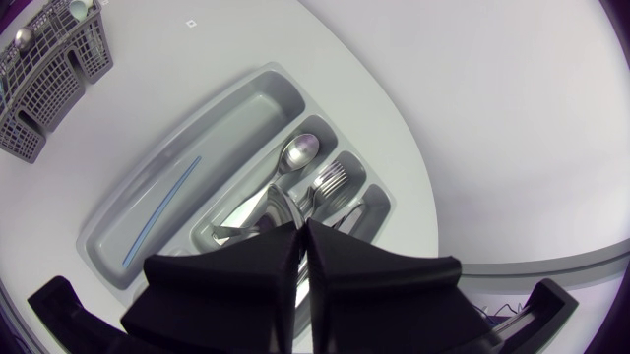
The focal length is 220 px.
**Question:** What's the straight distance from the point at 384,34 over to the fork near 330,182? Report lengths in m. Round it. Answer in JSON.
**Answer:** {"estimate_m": 0.34}

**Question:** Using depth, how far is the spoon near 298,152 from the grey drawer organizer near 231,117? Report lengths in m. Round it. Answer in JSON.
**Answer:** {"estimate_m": 0.11}

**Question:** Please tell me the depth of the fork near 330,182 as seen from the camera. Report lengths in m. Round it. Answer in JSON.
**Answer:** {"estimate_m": 0.33}

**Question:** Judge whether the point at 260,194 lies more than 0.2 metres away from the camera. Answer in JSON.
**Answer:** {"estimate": true}

